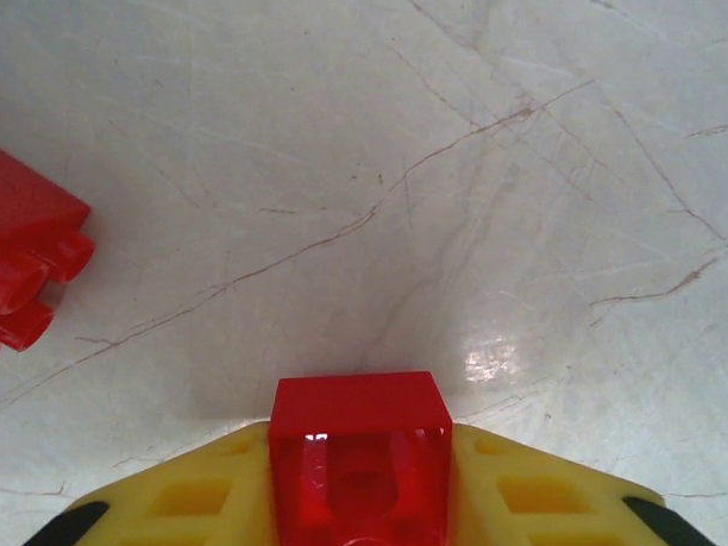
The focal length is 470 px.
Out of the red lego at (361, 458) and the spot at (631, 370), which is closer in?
the red lego at (361, 458)
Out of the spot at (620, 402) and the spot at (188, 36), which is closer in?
the spot at (188, 36)
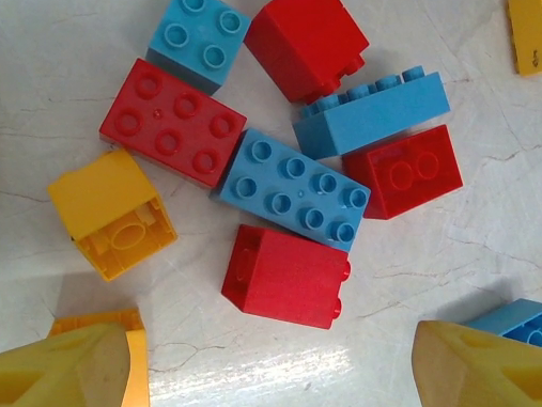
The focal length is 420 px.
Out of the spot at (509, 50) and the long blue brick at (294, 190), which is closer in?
the long blue brick at (294, 190)
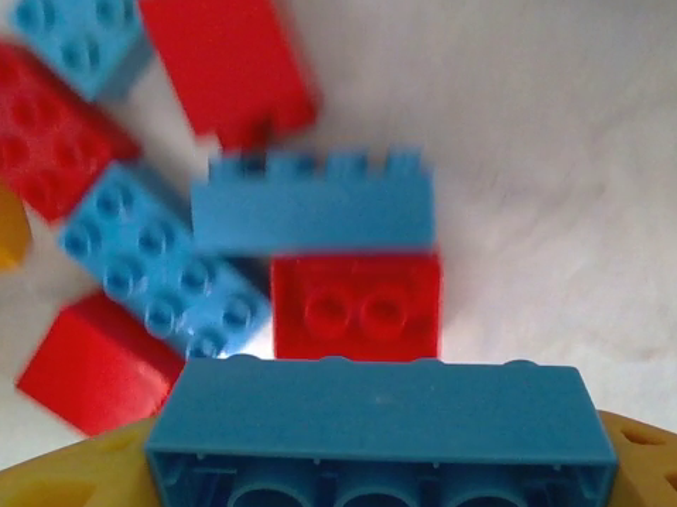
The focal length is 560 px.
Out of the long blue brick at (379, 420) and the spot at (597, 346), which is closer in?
the long blue brick at (379, 420)
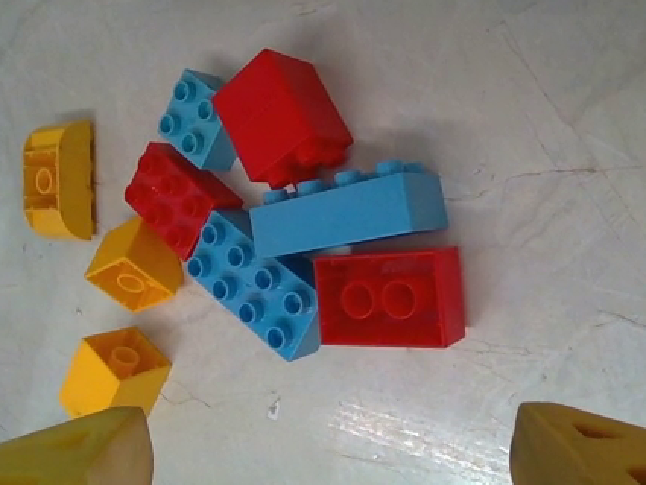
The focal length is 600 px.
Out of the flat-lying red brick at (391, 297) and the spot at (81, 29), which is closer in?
the flat-lying red brick at (391, 297)
